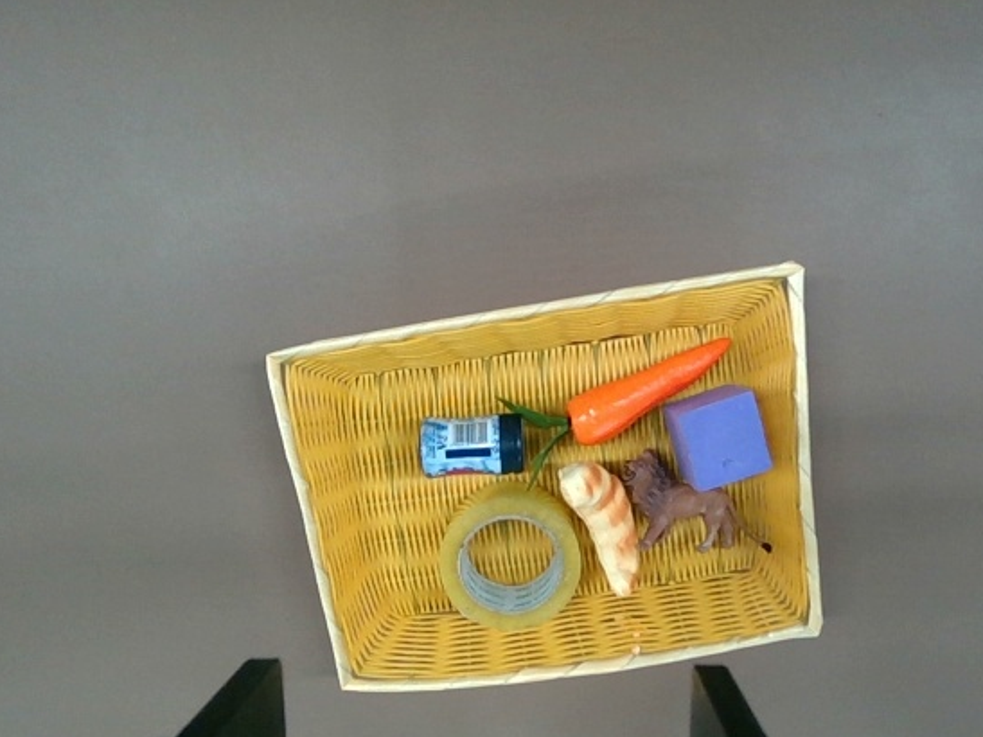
My fingers vs the yellow basket at pixel (x=353, y=398): how far apart, left to right?
left 13.6cm
How long is a straight line from the fingertips to the tape at pixel (x=496, y=604)?
~40.4cm
How far left/right, up/down and in/out from the fingertips is the toy carrot at pixel (x=610, y=407)?
right 6.9cm / up 3.1cm / forward 38.2cm
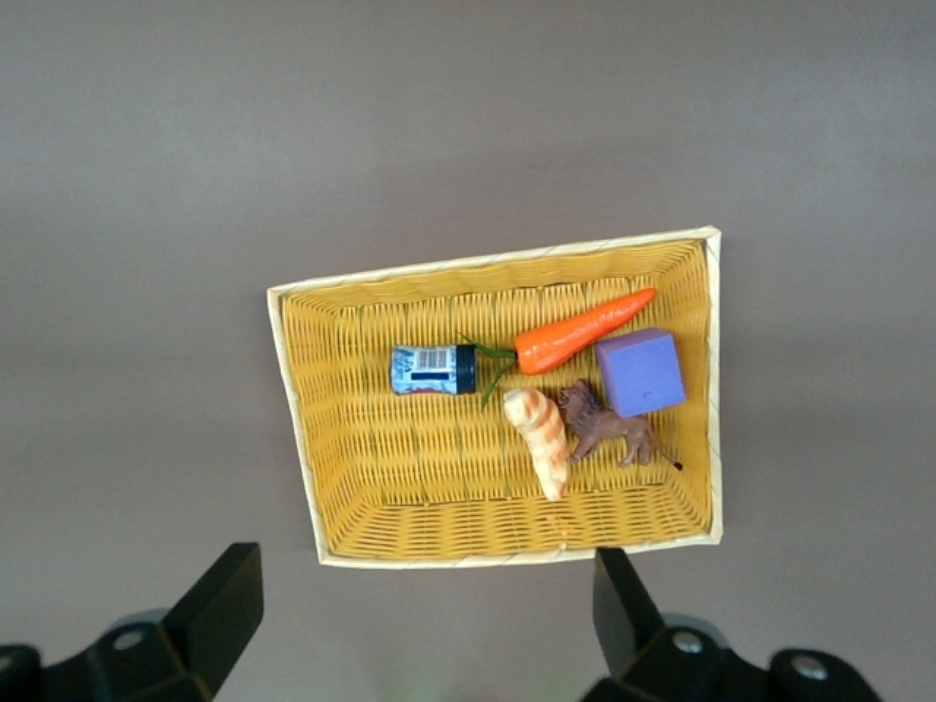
My fingers vs the yellow basket at pixel (x=420, y=481): how far apart, left to right?
left 3.9cm
How long is a straight line from the fingertips to the toy carrot at pixel (x=541, y=350)?
~37.0cm
How far left/right, up/down and in/out from the fingertips is the bottle at pixel (x=420, y=369)?
left 3.2cm / up 0.4cm / forward 35.7cm
